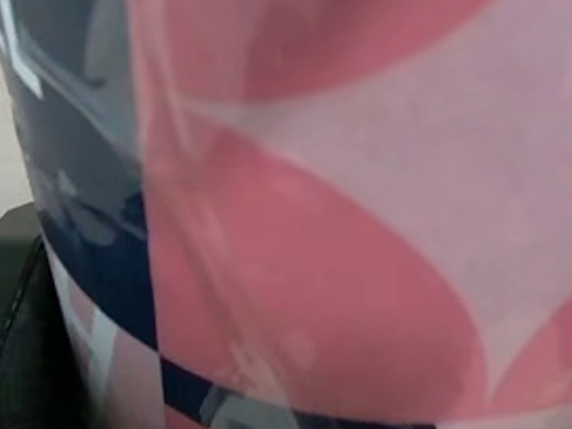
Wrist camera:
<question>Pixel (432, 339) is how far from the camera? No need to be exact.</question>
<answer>Approx. 6 cm</answer>
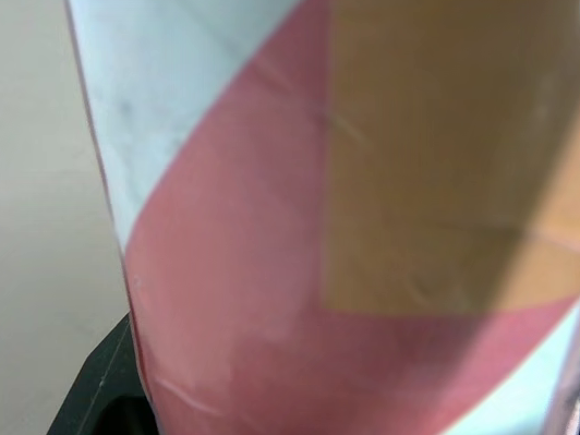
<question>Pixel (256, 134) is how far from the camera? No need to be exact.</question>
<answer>Approx. 5 cm</answer>
